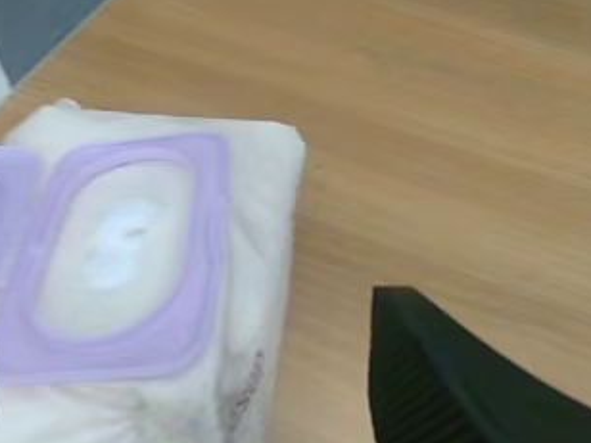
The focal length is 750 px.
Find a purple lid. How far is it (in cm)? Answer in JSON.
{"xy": [35, 344], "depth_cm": 22.1}
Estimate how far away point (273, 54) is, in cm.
45.2
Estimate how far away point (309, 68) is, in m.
0.45
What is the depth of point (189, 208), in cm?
25.8
